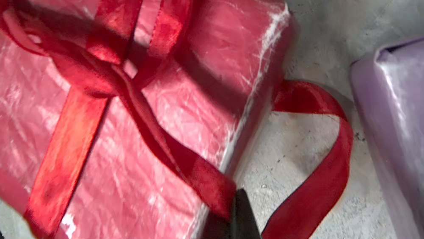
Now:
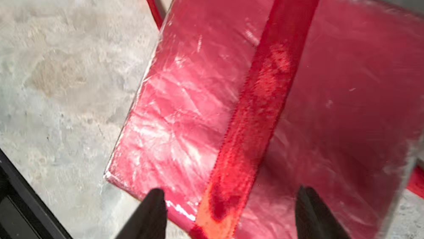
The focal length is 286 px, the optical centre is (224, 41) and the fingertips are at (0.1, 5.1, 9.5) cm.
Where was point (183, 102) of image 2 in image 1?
[20, 84]
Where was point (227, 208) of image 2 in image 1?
[55, 193]
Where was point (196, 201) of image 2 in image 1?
[29, 185]
